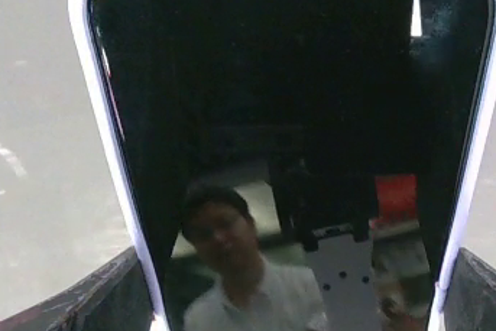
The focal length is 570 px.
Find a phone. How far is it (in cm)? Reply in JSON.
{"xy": [292, 75], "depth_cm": 10.3}
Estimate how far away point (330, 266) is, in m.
0.134
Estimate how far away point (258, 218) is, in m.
0.125
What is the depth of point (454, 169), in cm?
11.6
